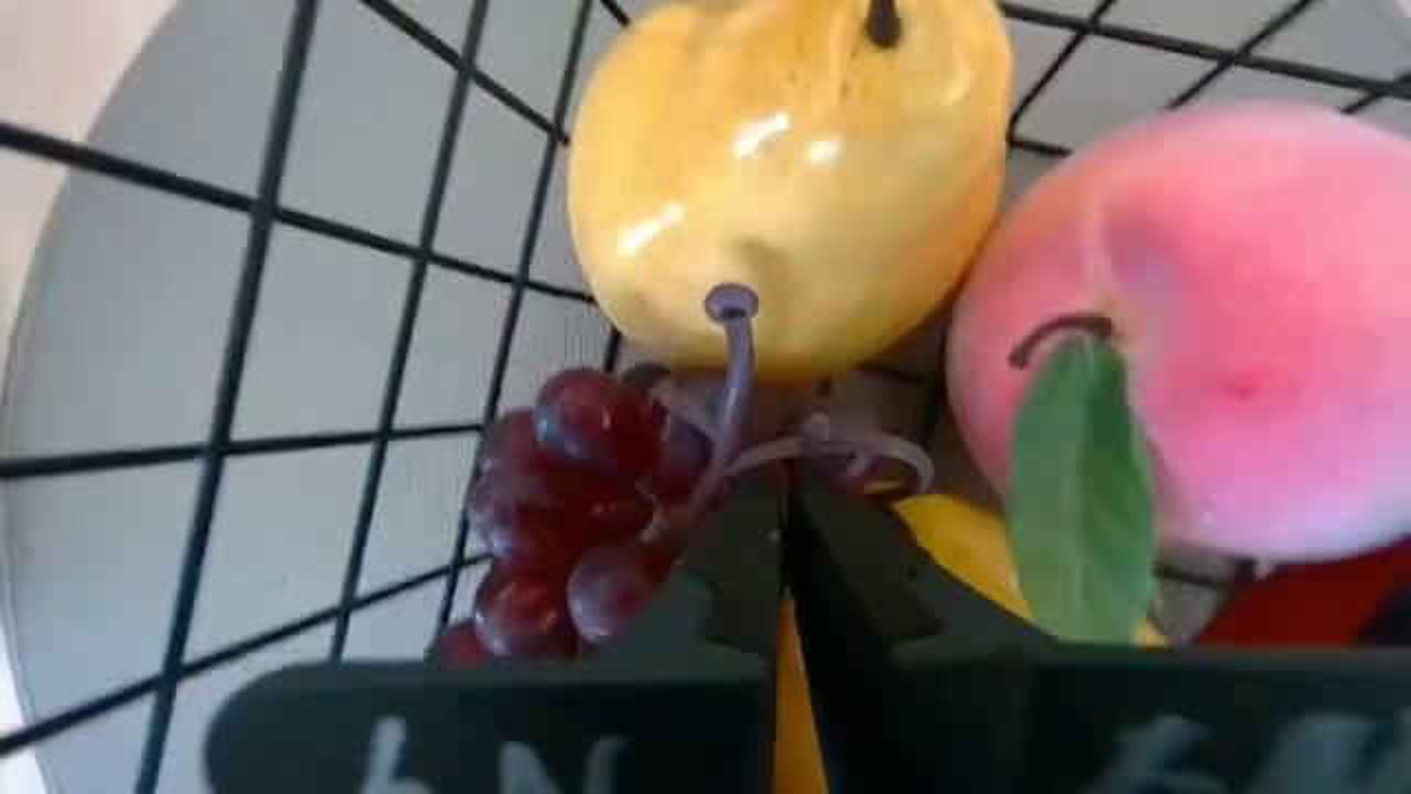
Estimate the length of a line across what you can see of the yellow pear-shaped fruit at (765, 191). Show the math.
True size ≈ 7.1 cm
Edge pixels: (567, 191), (1002, 191)
Size in pixels = 1002 − 567 = 435 px
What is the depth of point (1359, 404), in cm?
9.0
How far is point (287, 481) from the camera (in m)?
0.170
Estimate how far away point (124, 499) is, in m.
0.175
